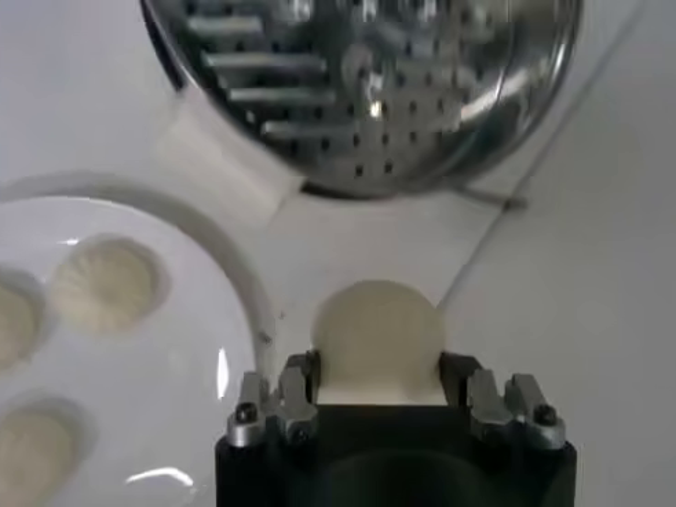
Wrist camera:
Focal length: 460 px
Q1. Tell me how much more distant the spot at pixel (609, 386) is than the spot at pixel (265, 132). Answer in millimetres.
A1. approx. 308 millimeters

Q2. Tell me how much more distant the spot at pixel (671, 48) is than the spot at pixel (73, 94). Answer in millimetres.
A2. approx. 221 millimeters

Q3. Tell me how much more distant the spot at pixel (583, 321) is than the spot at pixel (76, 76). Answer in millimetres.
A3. approx. 201 millimeters

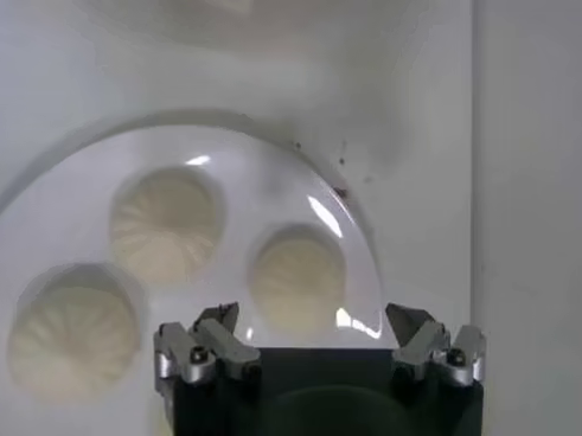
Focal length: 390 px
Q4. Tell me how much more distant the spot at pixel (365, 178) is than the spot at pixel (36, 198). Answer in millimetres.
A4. approx. 97 millimeters

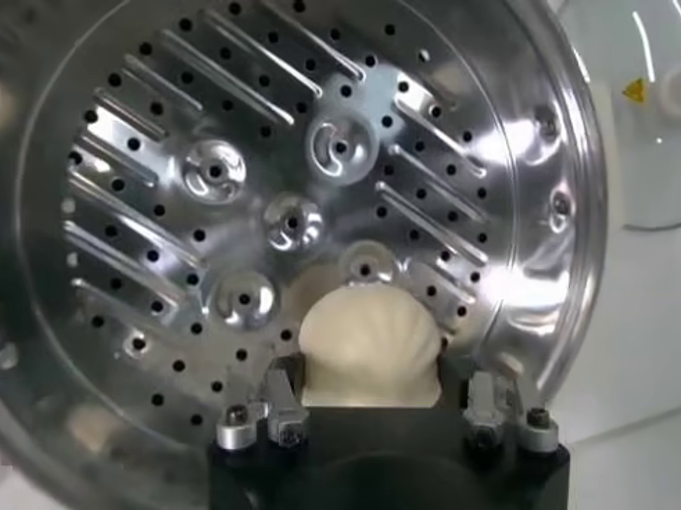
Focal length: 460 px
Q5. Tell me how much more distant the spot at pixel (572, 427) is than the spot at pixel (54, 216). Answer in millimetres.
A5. approx. 250 millimeters

